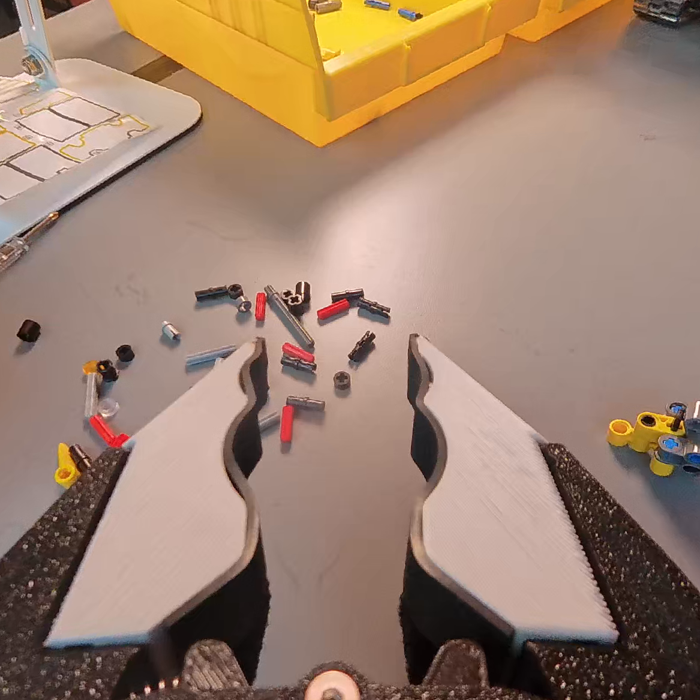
Depth estimate for point (442, 226), please. Report lengths in inches. Digits only. 10.9
Given point (270, 267) and point (80, 555), return the one farther from the camera. point (270, 267)
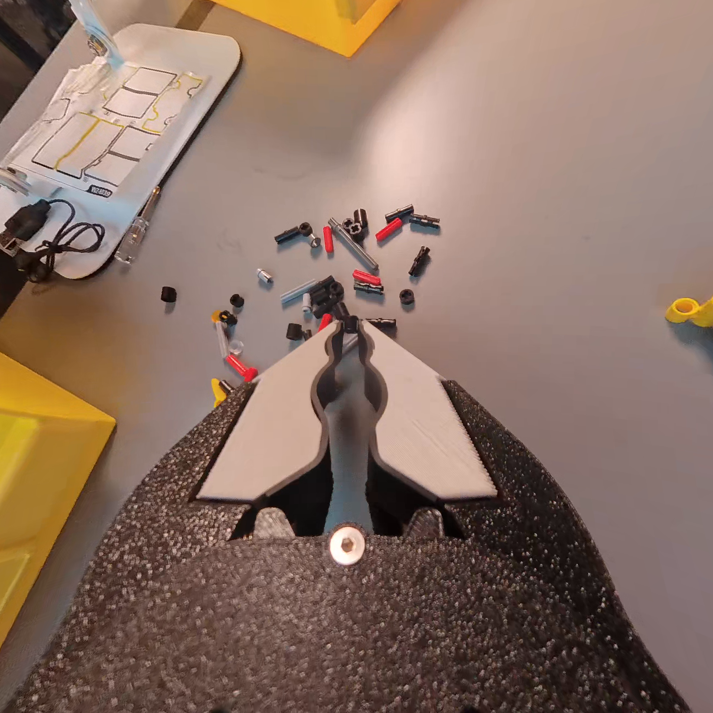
Depth estimate for point (89, 524), please. Report lengths in inches. Digits only. 6.7
Given point (58, 493) and point (619, 542), return the one farther from the camera. point (58, 493)
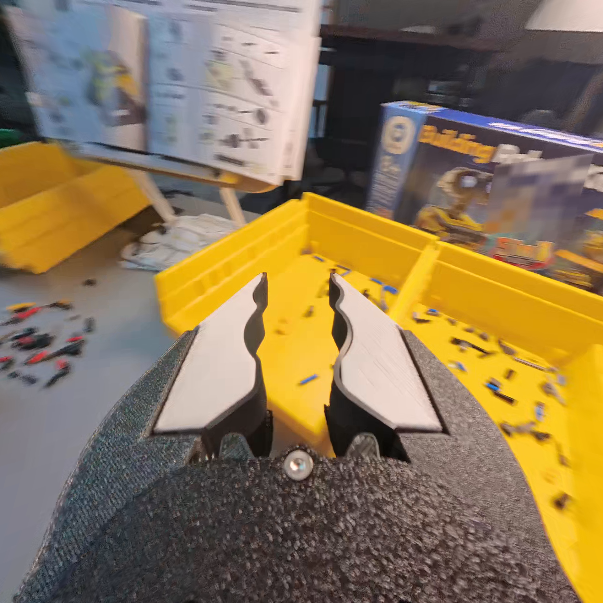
Depth estimate for point (244, 205), please. Report lengths in inches. Digits only. 80.0
Given point (406, 383) and point (10, 451), return the one farther from the camera. point (10, 451)
